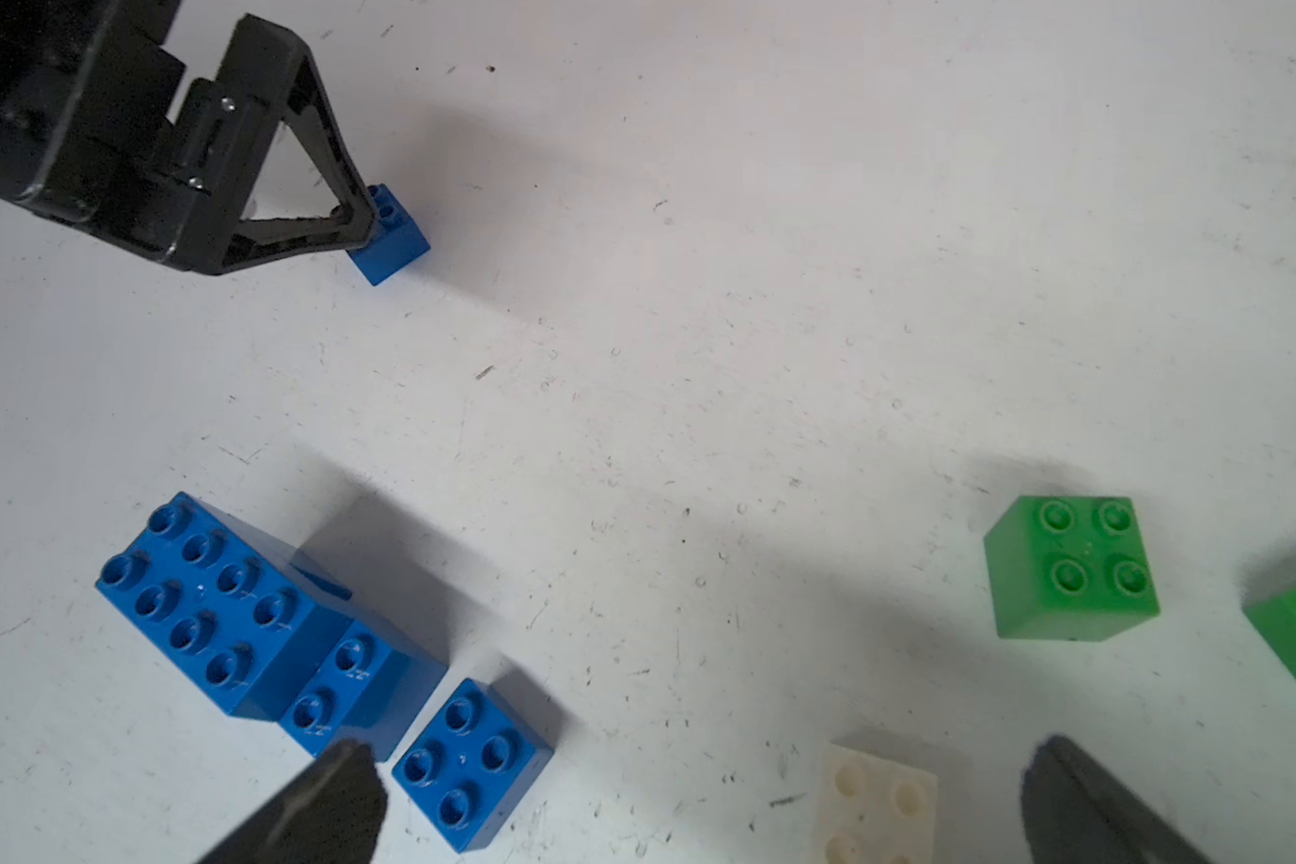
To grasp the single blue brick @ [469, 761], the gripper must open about 35 millimetres.
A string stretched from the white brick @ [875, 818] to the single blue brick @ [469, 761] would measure 116 millimetres.
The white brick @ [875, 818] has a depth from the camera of 176 millimetres.
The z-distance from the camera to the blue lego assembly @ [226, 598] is 184 millimetres.
